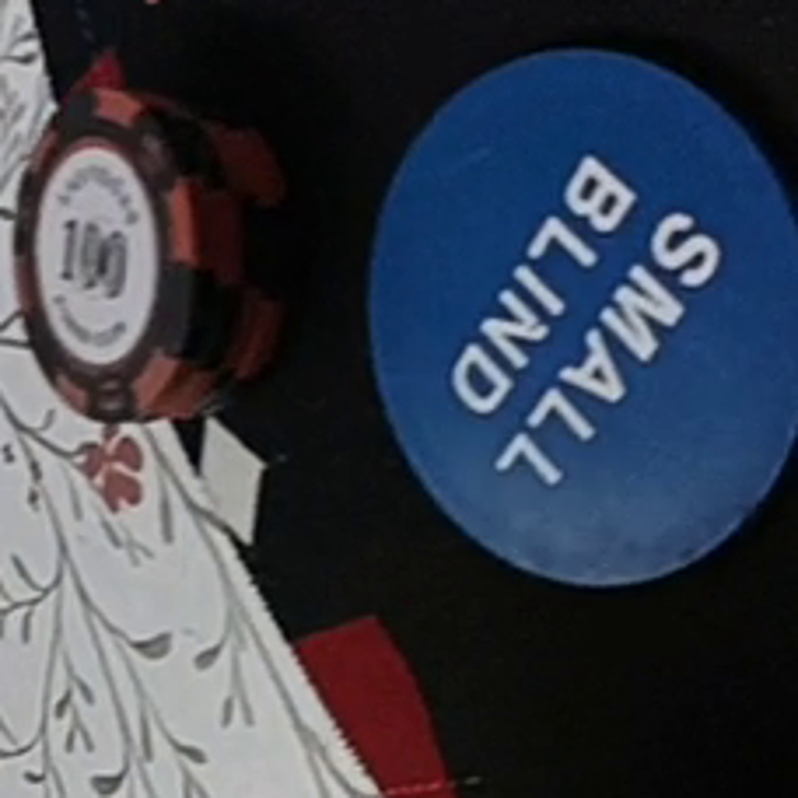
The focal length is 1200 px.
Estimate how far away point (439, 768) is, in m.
0.129
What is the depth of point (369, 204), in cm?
12.5
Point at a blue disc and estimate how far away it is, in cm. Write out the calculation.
Location: (593, 271)
Opposite edges: (569, 49), (617, 583)
Size in pixels = sqrt((617 - 569)**2 + (583 - 49)**2) = 536 px
Actual size ~ 4.7 cm
Depth = focal length * actual size / size in pixels = 1200 * 4.7 / 536 = 10.5 cm
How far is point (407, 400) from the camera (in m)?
0.119
